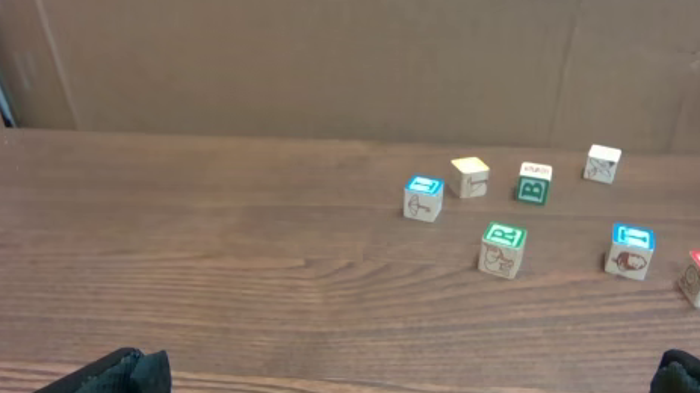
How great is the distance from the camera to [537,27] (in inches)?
21.18

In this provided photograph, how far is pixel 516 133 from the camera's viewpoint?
60.8 cm

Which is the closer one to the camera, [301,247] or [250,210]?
[301,247]

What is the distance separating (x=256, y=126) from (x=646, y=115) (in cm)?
49.3

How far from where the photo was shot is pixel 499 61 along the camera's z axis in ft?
1.852

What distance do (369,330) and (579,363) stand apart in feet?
0.451

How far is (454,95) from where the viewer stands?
1.957 ft

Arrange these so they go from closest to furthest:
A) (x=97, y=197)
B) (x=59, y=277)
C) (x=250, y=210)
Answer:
(x=59, y=277) → (x=250, y=210) → (x=97, y=197)

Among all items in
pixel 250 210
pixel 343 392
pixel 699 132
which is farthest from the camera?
pixel 699 132

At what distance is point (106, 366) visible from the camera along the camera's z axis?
0.274 feet

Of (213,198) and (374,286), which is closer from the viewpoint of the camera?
(374,286)

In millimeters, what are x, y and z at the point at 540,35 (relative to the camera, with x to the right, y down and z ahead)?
(216, -182, 541)

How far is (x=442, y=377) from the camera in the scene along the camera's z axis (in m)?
0.295

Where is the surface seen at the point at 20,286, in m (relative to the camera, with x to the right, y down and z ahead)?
(-0.250, 0.069, 0.391)

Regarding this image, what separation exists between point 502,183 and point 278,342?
30.3 cm

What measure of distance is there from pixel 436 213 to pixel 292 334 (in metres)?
0.182

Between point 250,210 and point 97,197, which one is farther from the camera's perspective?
point 97,197

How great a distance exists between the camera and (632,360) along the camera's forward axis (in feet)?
0.977

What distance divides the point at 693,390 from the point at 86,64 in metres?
0.742

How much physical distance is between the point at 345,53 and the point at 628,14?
32.0cm

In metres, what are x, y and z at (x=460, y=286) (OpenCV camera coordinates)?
(0.085, 0.069, 0.369)

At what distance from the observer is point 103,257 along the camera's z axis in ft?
1.371

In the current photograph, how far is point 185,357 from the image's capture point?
1.045ft
